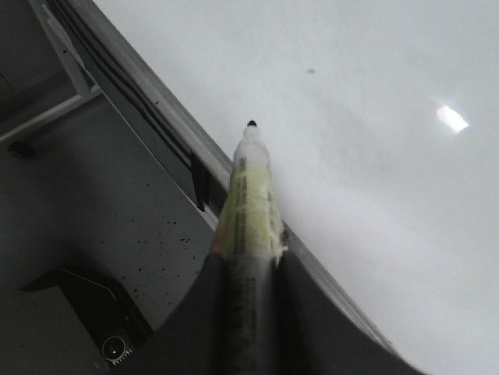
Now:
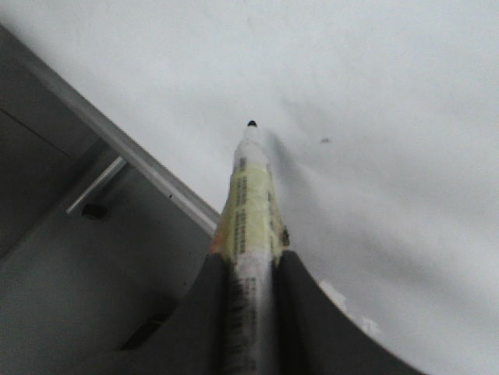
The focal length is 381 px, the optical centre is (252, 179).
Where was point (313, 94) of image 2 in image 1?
[309, 32]
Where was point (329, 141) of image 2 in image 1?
[312, 71]
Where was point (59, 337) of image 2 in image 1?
out of view
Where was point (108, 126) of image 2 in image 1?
[111, 30]
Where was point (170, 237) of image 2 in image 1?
[99, 195]
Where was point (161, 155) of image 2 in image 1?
[157, 65]
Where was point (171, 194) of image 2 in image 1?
[157, 101]
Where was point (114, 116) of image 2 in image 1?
[119, 21]
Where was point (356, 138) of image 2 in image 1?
[333, 72]
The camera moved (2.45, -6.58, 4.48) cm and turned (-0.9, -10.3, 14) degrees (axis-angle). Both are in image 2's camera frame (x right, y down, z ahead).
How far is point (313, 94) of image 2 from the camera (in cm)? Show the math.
Same point in image 1: (309, 32)
Lens distortion: small
Without the rotation = (309, 32) rotated by (0.9, 10.3, -14) degrees = (341, 1)
Shift in y = 1 - 94 = -93 px
Pixels from centre = 1 - 179 = -178 px
Depth = (focal length · move down - pixels from centre · move ahead) / shift = (381 · (-6.58) - (-178) · 4.48) / (-93) = (-2506.98 - (-797.44)) / (-93) = -1709.54 / (-93) = 18.4 cm
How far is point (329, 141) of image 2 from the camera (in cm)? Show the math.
Same point in image 1: (312, 71)
Lens distortion: small
Without the rotation = (312, 71) rotated by (0.9, 10.3, -14) degrees = (354, 40)
Shift in y = 40 - 141 = -101 px
Pixels from centre = 40 - 179 = -139 px
Depth = (focal length · move down - pixels from centre · move ahead) / shift = (381 · (-6.58) - (-139) · 4.48) / (-101) = (-2506.98 - (-622.72)) / (-101) = -1884.26 / (-101) = 18.7 cm
